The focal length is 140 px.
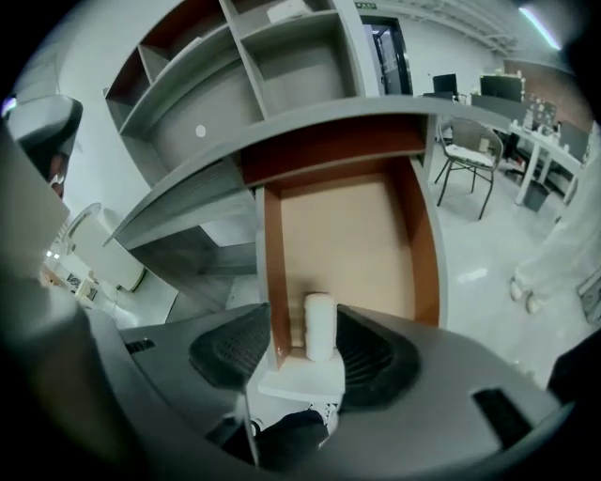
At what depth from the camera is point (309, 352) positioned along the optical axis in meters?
0.132

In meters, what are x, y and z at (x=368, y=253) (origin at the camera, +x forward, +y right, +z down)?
(0.177, 0.089, 0.020)

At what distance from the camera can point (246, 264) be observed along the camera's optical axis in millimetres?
603

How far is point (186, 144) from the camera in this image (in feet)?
1.366

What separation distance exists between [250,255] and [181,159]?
532 mm

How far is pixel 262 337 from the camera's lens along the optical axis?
0.082 metres

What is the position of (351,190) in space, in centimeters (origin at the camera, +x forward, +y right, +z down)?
(19.6, 7.4, -7.0)

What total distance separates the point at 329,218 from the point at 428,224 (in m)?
0.123

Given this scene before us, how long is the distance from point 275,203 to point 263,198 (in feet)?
0.113

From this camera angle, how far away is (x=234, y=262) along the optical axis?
2.030ft

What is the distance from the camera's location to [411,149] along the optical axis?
0.110 meters

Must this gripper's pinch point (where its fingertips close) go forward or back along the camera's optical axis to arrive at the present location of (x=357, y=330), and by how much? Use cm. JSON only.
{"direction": "back", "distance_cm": 4.2}

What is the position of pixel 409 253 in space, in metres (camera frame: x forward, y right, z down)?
(0.163, 0.146, 0.020)

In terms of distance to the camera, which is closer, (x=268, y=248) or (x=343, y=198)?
(x=268, y=248)

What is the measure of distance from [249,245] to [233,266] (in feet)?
0.425

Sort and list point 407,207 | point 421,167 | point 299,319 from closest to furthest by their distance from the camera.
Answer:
1. point 421,167
2. point 407,207
3. point 299,319

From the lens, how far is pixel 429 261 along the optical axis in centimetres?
12.2

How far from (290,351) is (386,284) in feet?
0.522

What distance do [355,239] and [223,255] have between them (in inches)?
25.38

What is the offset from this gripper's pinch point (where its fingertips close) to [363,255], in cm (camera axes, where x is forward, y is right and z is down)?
(7.2, 9.0, -3.0)

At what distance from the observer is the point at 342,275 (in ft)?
0.593

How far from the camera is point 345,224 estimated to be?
19.0 centimetres

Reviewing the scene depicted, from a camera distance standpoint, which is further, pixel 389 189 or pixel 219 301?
pixel 219 301

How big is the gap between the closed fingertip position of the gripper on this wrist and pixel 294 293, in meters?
0.089

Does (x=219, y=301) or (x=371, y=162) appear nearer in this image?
(x=371, y=162)

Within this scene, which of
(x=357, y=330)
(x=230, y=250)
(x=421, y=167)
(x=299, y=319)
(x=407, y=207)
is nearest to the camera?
(x=357, y=330)

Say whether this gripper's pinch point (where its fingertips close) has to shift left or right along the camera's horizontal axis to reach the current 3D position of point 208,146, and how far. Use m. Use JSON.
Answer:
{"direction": "left", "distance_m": 0.355}
